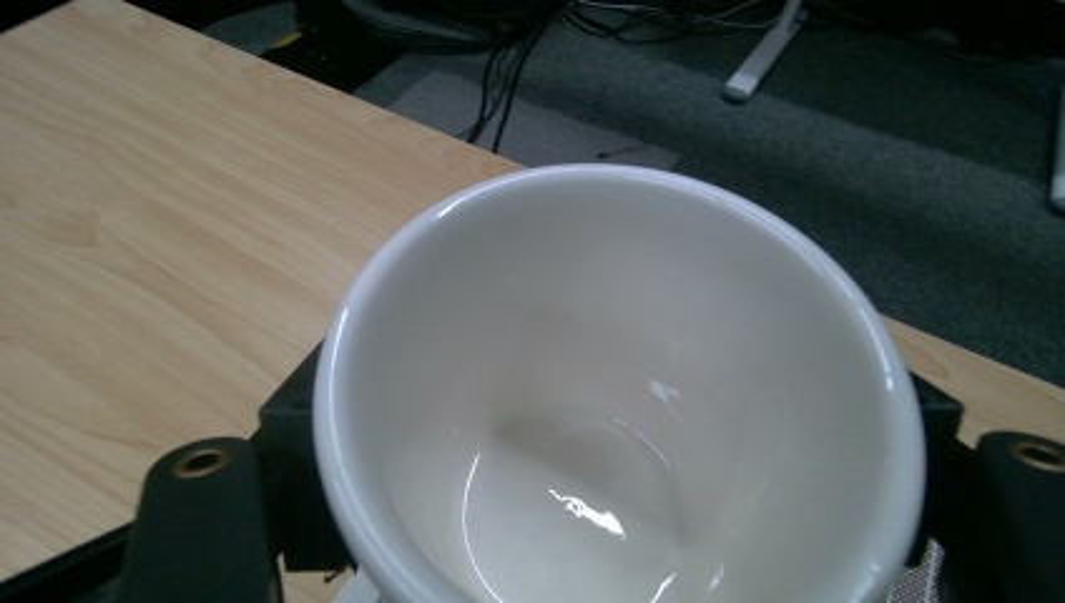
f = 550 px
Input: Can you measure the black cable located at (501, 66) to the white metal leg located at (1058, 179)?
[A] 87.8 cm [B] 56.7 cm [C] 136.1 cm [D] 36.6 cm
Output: [C] 136.1 cm
